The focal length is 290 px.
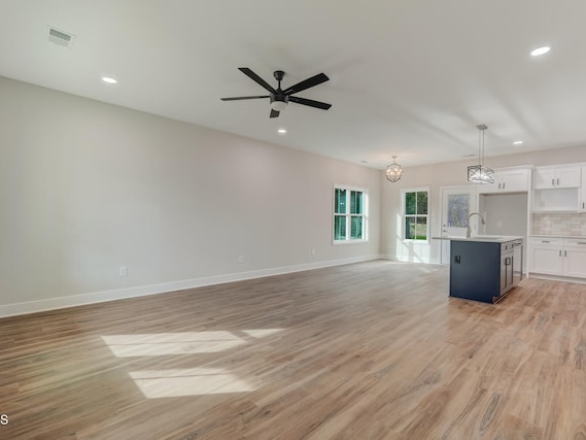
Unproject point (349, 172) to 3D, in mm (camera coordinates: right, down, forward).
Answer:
(1658, -1374, 8448)

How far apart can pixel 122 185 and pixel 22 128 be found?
127cm

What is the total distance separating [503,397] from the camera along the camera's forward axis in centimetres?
202

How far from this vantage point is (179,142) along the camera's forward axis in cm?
512

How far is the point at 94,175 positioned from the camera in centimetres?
430

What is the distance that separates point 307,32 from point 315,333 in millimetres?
2977

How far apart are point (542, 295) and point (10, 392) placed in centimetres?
680

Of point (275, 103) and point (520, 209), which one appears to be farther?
point (520, 209)

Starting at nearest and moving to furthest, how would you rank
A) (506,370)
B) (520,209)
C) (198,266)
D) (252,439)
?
(252,439), (506,370), (198,266), (520,209)

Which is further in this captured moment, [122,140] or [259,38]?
[122,140]

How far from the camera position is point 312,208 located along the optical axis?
7378 mm

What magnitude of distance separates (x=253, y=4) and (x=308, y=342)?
9.96 ft

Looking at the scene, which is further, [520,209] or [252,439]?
[520,209]

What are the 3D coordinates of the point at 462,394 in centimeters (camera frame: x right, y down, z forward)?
(122, 125, 206)

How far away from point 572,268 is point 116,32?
8383 mm

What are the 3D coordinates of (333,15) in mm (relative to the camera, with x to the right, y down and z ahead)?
(334, -1679, 2399)

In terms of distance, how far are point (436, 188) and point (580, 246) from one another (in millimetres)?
3389

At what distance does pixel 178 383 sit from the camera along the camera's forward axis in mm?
2228

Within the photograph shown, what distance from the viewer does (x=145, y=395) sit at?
6.86ft

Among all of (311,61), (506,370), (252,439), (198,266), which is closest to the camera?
(252,439)

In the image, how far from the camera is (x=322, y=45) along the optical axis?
2818 millimetres

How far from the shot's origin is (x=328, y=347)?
9.26 ft

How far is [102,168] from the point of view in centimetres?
436
